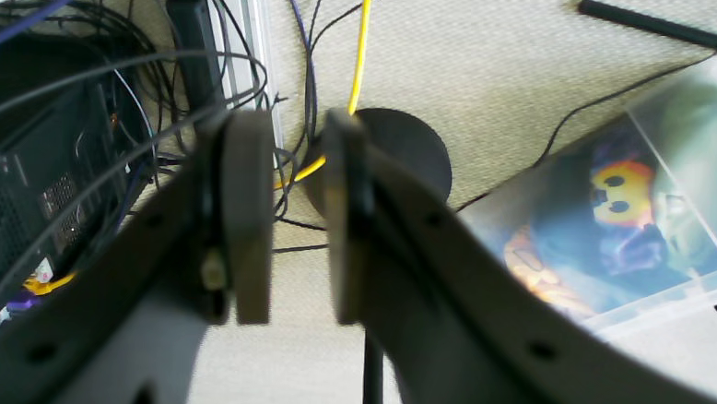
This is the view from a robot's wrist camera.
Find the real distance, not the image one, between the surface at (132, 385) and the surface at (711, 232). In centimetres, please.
62.0 cm
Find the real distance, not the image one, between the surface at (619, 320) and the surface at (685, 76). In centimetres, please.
32.0 cm
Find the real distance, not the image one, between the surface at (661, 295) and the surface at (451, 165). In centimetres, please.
31.4 cm
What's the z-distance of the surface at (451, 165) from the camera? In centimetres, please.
78.2 cm
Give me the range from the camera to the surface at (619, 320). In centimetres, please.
58.7 cm
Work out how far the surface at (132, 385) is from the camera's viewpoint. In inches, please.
2.6 in
